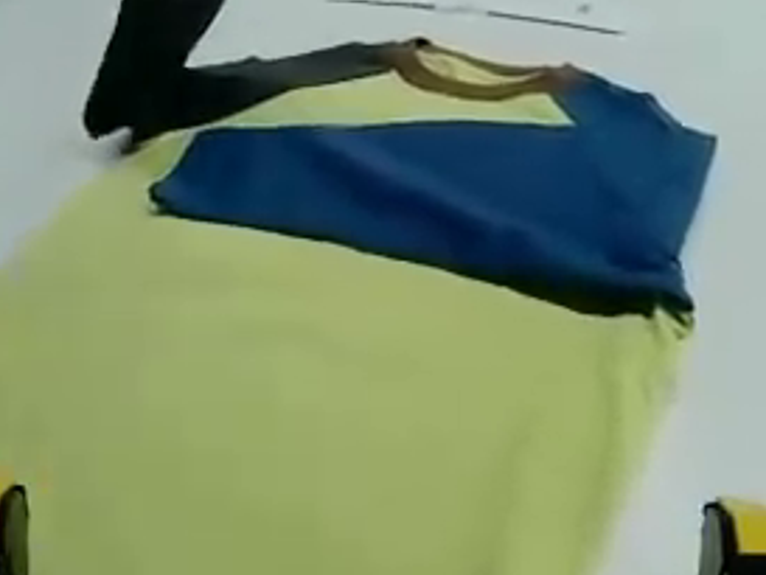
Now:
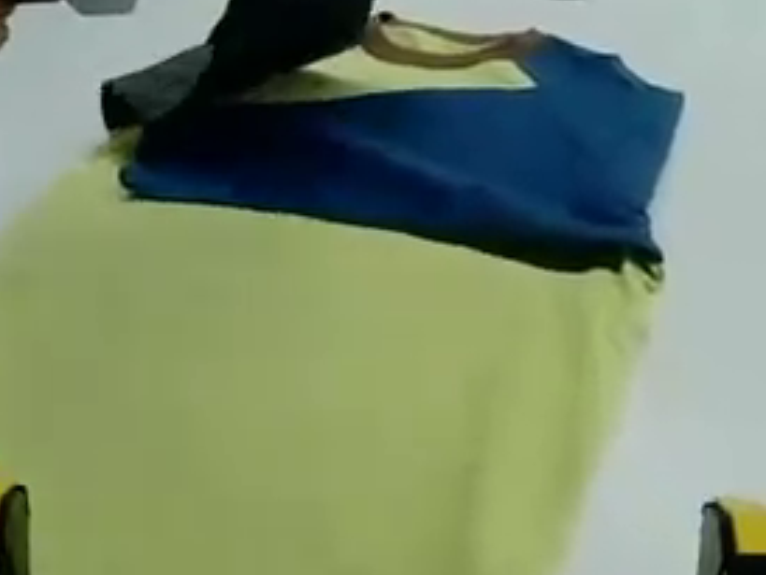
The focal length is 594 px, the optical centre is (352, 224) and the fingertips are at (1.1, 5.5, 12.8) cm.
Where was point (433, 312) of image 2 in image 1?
[466, 351]
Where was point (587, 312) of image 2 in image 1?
[619, 358]
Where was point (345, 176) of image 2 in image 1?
[381, 206]
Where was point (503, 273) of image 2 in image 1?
[535, 314]
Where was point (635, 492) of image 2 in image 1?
[659, 534]
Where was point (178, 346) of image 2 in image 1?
[206, 368]
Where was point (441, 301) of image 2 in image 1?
[475, 340]
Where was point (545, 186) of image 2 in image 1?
[581, 229]
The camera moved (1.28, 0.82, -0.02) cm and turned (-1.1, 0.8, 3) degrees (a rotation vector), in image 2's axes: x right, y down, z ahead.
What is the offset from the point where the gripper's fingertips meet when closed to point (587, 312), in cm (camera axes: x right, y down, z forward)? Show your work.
Match in image 1: (619, 358)
Lens distortion: too large to triangulate
Depth ≈ 21.5 cm
Right of the camera ≈ 9.1 cm
Down from the camera ≈ 3.4 cm
Offset = (right, down, depth) - fingertips = (9.1, 3.4, 21.5) - (1.1, 5.5, 12.8) = (8.0, -2.1, 8.7) cm
Between the fingers? no
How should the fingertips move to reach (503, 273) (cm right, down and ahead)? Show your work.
Match in image 1: (535, 314)
Lens distortion: too large to triangulate
Depth ≈ 24.1 cm
Right of the camera ≈ 6.3 cm
Down from the camera ≈ 2.0 cm
Offset = (right, down, depth) - fingertips = (6.3, 2.0, 24.1) - (1.1, 5.5, 12.8) = (5.2, -3.5, 11.3) cm
Between the fingers? no
